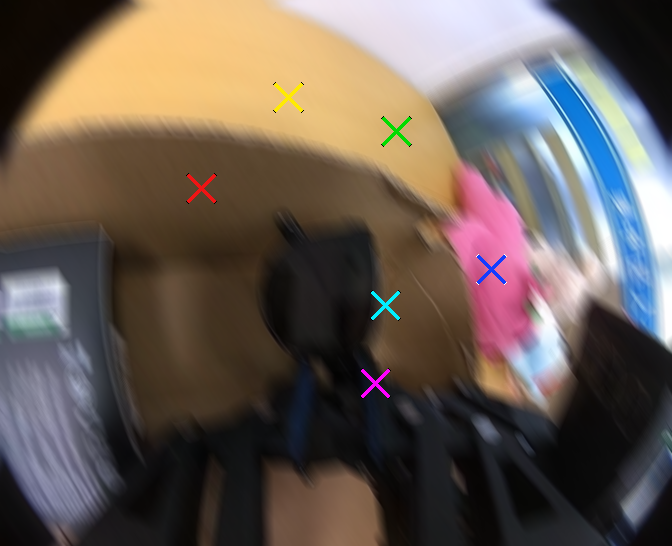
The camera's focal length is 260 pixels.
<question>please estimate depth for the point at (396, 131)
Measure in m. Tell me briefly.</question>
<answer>Maybe 0.359 meters.</answer>
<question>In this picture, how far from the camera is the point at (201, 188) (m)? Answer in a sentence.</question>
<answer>It's 0.085 meters away.</answer>
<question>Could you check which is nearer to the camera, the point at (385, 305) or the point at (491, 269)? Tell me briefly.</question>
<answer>Should be the point at (385, 305).</answer>
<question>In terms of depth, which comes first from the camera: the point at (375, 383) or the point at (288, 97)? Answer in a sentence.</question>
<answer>The point at (375, 383) sits closer.</answer>
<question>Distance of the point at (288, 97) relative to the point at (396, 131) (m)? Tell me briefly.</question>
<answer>0.208 meters</answer>
